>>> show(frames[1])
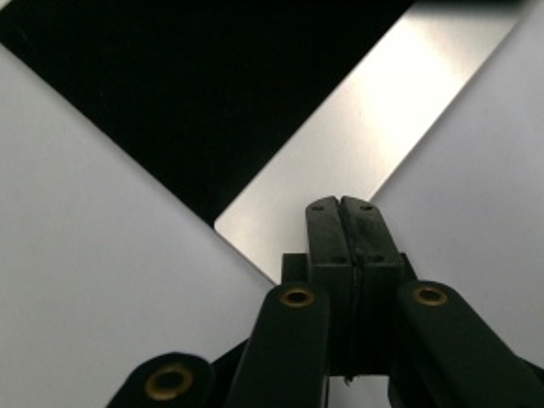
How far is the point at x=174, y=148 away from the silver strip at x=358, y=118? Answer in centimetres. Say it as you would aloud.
Six centimetres

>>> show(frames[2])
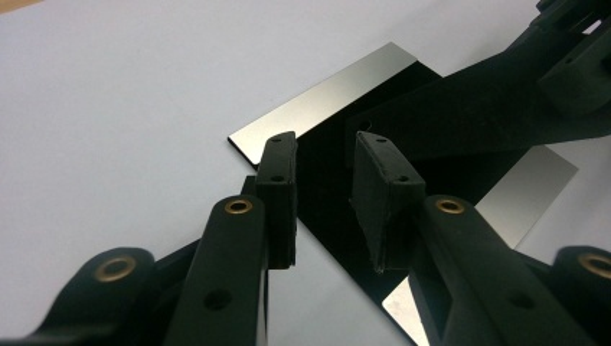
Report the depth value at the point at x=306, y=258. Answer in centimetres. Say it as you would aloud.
Sixteen centimetres

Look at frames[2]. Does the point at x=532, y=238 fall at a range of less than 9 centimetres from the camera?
No

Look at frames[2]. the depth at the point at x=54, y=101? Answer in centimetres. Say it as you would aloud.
Twenty-one centimetres

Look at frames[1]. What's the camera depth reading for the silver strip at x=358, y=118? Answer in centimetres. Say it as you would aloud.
Twelve centimetres

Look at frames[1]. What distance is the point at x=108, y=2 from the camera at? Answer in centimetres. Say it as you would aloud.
Fourteen centimetres

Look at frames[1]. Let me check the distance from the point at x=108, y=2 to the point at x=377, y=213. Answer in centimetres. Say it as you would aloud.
Twelve centimetres

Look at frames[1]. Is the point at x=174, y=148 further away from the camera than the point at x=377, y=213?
Yes

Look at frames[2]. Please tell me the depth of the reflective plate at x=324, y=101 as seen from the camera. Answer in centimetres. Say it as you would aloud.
Twenty-two centimetres

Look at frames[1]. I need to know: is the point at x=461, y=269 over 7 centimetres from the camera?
Yes

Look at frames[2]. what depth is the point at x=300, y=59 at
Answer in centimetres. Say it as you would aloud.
Twenty-five centimetres

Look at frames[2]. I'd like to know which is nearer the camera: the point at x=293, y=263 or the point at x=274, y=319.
The point at x=293, y=263

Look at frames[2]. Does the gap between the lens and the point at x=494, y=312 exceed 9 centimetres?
No

